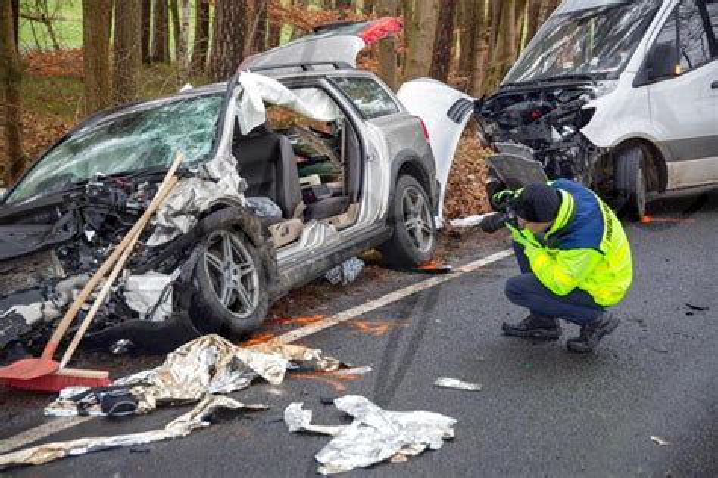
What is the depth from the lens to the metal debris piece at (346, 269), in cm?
683.6
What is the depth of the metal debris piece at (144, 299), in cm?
472.3
